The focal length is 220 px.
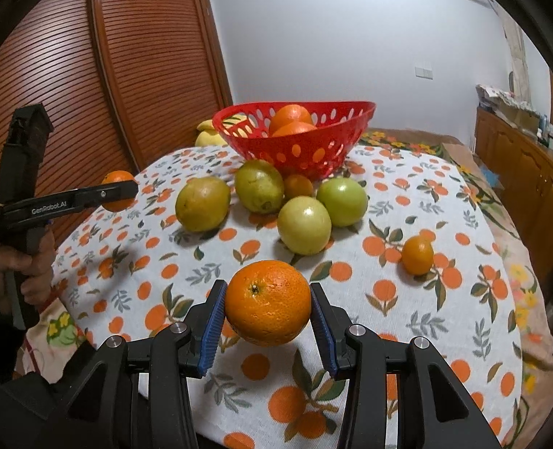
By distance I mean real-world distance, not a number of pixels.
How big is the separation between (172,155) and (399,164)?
1.763 feet

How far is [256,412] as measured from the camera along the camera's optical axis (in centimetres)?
10.7

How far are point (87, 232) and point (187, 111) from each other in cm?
94.5

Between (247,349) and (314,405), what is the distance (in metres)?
0.064

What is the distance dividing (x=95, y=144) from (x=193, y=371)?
956mm

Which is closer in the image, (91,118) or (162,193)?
(162,193)

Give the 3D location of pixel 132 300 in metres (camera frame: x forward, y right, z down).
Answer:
(0.188, -0.149, 0.079)

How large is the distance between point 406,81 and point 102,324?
7.697ft

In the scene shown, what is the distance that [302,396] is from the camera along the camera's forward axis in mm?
113

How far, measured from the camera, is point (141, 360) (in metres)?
0.058

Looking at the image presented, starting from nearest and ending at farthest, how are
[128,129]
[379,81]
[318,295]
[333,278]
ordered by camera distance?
1. [318,295]
2. [333,278]
3. [128,129]
4. [379,81]

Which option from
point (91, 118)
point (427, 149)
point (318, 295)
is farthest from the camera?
point (427, 149)

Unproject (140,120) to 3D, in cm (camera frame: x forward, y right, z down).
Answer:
(76.2, -58.3, -45.8)

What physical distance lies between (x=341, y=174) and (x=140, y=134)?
2.892 feet

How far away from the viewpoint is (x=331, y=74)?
1696 millimetres

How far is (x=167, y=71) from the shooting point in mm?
812

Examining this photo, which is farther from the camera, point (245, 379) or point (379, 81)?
point (379, 81)

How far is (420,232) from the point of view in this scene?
0.211 m

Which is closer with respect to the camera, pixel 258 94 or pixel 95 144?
pixel 95 144

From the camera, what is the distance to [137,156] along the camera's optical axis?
793 millimetres

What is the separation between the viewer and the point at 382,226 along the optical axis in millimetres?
227

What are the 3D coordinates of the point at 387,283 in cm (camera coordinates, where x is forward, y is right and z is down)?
(17.3, 9.7, 5.1)

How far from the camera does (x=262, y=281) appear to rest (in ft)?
0.331
